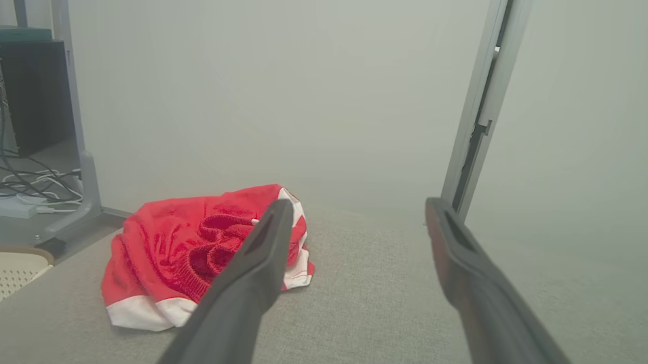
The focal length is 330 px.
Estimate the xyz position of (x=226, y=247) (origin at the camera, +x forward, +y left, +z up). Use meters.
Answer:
(0.330, 0.091, -0.062)

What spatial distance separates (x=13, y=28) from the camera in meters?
1.327

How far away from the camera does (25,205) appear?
1.216 metres

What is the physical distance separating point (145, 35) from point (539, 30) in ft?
2.875

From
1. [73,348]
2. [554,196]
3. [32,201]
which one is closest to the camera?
[73,348]

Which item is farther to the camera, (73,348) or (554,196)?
(554,196)

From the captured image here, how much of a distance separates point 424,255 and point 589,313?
0.616 feet

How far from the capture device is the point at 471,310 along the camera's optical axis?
6.9 cm

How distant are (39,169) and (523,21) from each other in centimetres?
180.0

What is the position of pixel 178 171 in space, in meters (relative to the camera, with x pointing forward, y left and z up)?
(0.950, 0.386, 0.029)

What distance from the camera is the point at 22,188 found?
4.295 ft

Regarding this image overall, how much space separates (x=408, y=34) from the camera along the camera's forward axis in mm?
678

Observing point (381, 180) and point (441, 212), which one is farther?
point (381, 180)

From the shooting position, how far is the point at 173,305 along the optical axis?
27.4 cm

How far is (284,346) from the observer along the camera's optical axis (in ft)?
0.891

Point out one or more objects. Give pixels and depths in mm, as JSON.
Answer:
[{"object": "red garment", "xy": [201, 252], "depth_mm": 318}]

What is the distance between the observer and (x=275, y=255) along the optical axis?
0.271 ft

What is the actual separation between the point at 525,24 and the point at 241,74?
62.2cm
